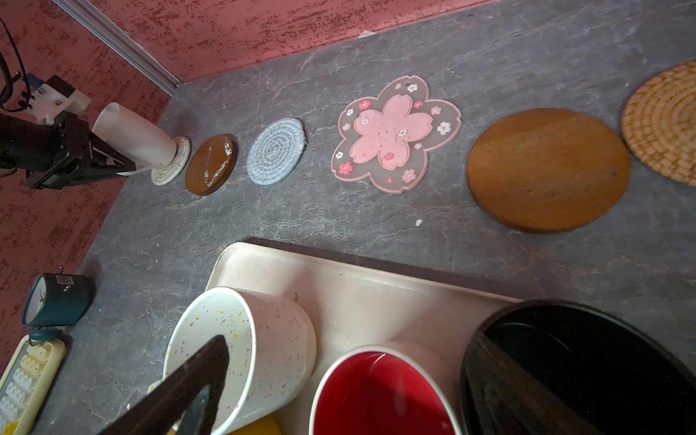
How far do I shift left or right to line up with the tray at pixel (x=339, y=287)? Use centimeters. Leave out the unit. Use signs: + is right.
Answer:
-0.5
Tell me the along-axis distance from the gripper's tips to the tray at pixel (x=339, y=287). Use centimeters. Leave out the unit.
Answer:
13.0
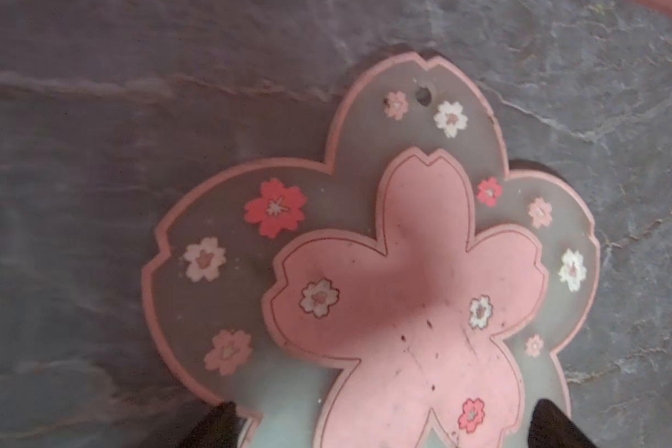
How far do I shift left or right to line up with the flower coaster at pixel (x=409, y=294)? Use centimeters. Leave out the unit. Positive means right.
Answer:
+0.8
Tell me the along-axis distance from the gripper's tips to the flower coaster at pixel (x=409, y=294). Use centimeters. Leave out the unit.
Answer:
3.3
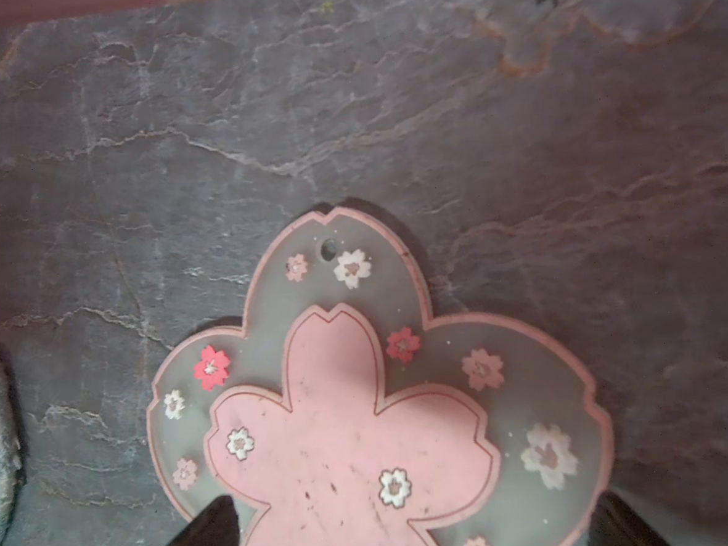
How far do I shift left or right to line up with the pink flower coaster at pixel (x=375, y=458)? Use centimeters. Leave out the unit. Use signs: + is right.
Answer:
-1.0
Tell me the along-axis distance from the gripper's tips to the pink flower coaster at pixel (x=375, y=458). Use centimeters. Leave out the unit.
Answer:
2.8
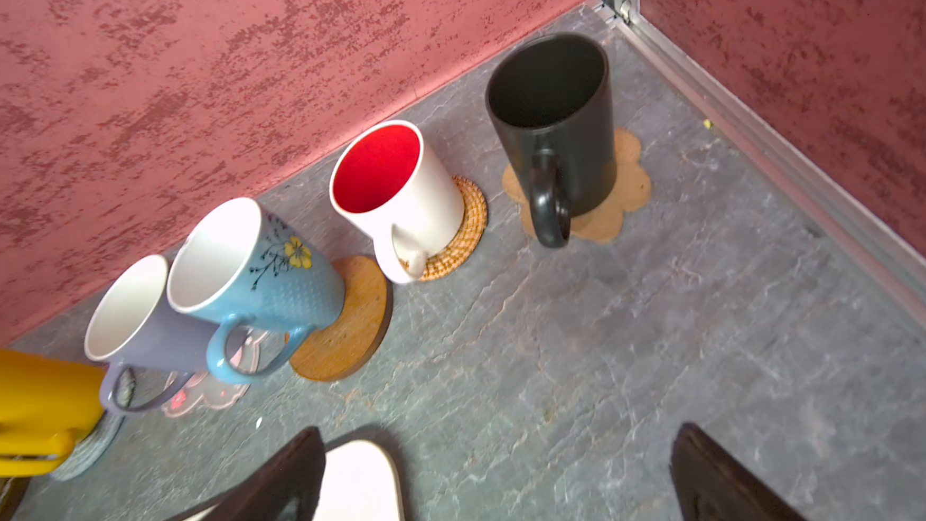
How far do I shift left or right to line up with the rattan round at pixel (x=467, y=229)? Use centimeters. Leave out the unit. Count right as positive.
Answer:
-2.5
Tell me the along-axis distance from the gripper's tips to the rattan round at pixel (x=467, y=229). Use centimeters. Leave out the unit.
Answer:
23.5
